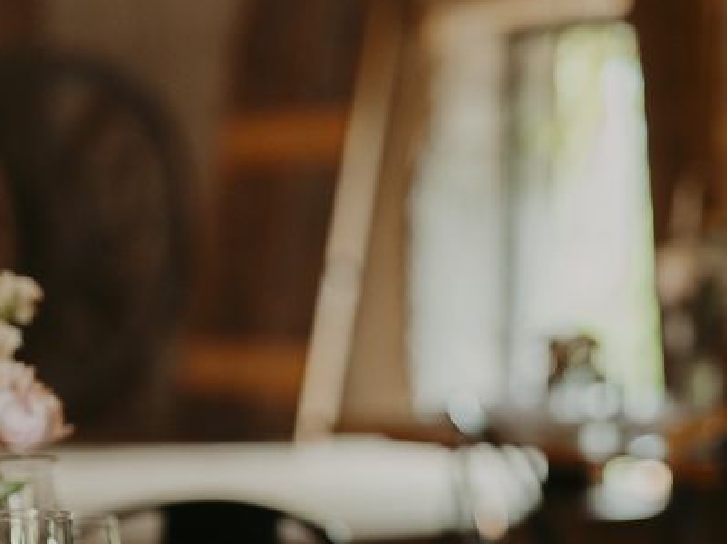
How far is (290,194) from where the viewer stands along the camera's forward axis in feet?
26.5

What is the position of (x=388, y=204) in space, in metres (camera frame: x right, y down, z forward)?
(0.11, -0.29, 7.83)

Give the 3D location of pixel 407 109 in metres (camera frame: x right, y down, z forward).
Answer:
(0.19, -0.69, 7.87)

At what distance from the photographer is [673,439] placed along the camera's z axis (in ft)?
15.7

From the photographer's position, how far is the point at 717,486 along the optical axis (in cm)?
540

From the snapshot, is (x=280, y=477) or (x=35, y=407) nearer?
(x=35, y=407)

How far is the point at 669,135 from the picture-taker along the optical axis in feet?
22.0

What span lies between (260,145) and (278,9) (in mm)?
694

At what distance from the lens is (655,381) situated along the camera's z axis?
709 centimetres

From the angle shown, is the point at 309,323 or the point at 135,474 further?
the point at 309,323

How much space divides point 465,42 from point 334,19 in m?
0.71

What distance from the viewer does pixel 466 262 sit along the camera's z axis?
25.4ft

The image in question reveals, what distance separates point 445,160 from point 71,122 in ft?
8.17

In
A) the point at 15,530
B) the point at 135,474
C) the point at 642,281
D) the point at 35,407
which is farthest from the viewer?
the point at 642,281

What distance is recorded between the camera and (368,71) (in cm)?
782

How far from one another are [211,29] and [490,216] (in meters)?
2.17

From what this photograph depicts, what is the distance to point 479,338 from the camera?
7.73 m

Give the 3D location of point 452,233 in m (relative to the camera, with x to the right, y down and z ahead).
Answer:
(0.37, -0.16, 7.78)

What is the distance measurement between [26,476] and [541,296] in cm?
550

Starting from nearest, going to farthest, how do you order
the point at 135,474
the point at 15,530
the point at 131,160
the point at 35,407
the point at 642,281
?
1. the point at 15,530
2. the point at 35,407
3. the point at 135,474
4. the point at 642,281
5. the point at 131,160

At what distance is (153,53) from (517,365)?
290 centimetres

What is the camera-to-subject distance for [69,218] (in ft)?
31.1

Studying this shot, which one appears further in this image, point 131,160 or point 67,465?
point 131,160
